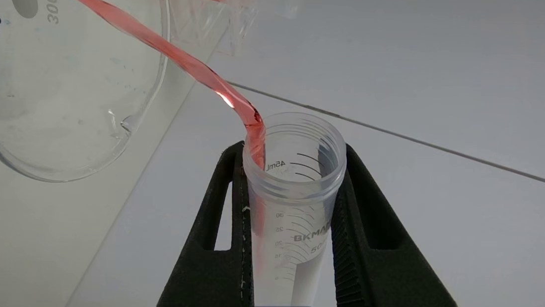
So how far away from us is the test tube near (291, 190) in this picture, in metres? Roughly 0.13 metres from the viewpoint.
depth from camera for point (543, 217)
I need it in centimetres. 37 centimetres.
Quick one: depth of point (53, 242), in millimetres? 253 millimetres from the camera.
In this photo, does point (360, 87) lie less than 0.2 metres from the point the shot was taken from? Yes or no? no
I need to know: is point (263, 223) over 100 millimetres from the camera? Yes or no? yes
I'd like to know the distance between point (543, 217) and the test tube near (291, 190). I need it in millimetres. I'd say 388 millimetres.
